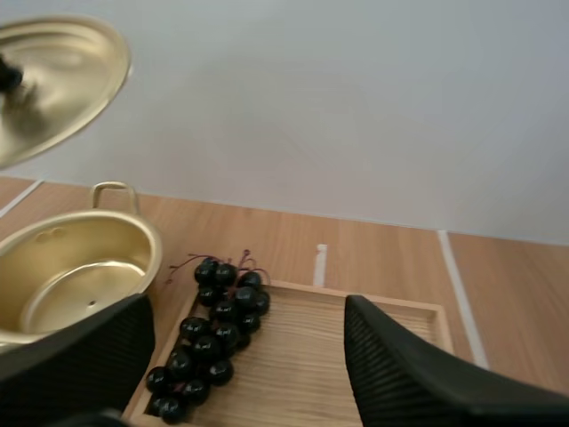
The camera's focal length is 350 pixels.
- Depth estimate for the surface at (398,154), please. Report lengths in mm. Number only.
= 413
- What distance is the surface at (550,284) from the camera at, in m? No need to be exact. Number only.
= 0.41
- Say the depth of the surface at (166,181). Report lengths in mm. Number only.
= 497
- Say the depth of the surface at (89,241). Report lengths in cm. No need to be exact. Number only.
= 38
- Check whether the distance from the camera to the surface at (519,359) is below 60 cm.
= Yes
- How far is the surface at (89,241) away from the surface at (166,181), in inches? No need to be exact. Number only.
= 6
